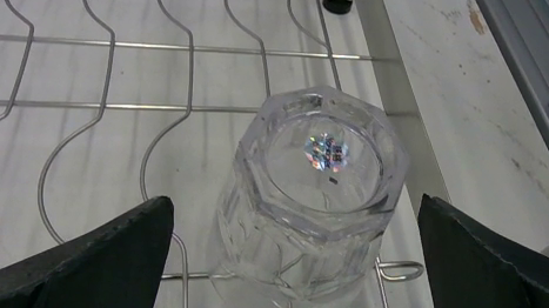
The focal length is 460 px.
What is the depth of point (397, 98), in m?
0.227
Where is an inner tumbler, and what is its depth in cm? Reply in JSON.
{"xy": [312, 192], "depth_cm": 12.4}
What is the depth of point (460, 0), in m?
0.406
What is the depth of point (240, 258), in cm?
14.1
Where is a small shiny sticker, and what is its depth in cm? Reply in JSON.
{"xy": [327, 153], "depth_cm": 12.9}
